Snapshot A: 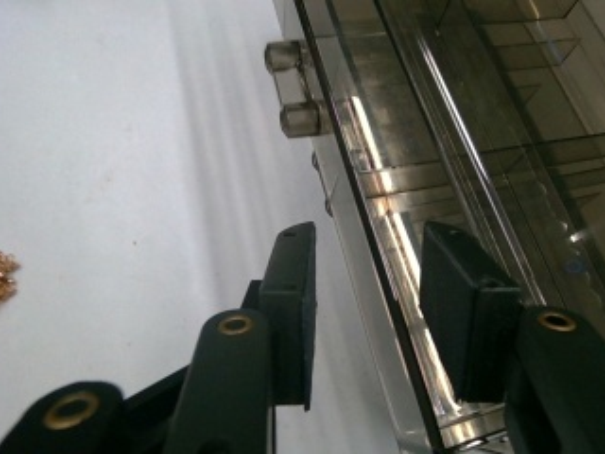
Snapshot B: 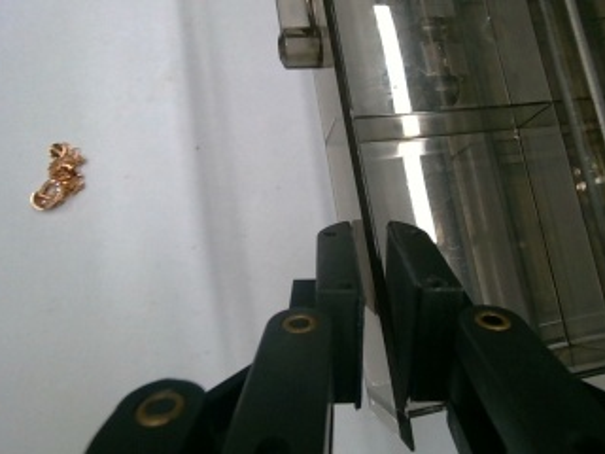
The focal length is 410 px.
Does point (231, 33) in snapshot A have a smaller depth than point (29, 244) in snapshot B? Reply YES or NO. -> NO
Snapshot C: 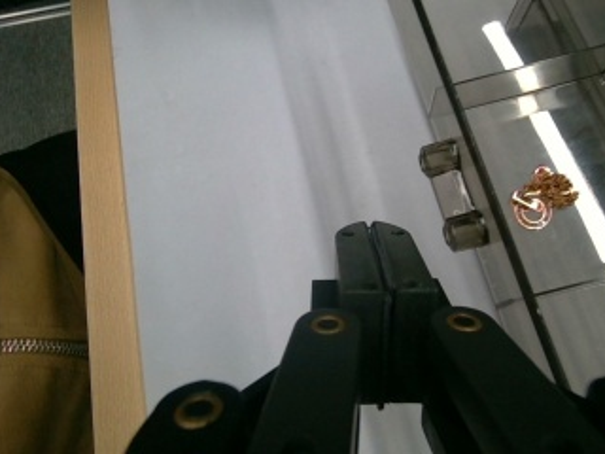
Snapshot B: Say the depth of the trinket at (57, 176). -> 18.5 centimeters
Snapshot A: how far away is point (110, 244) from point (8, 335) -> 5.3 centimeters
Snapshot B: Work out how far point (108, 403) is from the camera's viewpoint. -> 17.4 centimeters
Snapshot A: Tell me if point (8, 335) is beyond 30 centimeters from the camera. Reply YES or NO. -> NO
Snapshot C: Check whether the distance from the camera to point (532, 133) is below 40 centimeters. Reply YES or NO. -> YES
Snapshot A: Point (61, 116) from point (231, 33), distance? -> 10.7 centimeters
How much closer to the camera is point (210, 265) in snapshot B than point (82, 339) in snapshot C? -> 6.5 centimeters
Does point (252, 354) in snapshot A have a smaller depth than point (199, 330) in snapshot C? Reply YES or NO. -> YES
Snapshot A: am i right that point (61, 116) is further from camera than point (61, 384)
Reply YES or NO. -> YES
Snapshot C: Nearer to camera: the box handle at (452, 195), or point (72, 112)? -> the box handle at (452, 195)
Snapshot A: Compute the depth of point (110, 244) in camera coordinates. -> 19.8 centimeters
